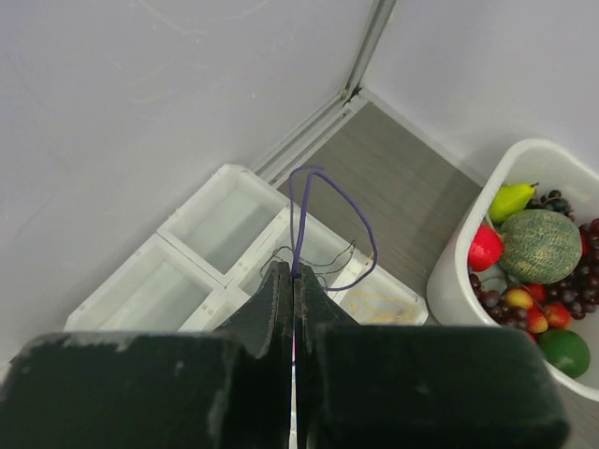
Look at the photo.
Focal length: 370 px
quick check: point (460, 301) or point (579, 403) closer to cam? Point (460, 301) is closer to the camera.
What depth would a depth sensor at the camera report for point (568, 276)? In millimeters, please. Maybe 585 mm.
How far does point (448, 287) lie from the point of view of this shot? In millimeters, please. Approximately 503 mm.
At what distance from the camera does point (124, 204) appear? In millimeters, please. That's 424 mm.
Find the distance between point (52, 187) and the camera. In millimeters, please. Around 319 mm.
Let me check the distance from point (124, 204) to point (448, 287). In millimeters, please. They're about 430 mm apart.
